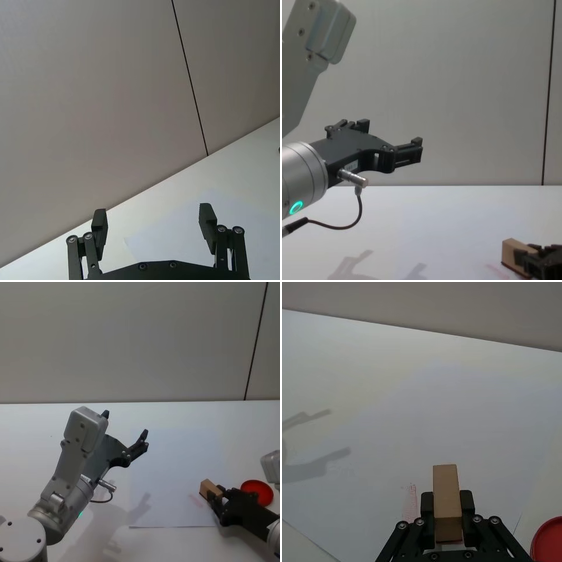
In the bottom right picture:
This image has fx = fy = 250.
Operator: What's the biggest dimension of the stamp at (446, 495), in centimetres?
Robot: It comes to about 5.4 centimetres.
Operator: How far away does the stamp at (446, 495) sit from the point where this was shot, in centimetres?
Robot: Maybe 16.9 centimetres.
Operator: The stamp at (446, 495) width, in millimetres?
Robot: Roughly 18 millimetres.
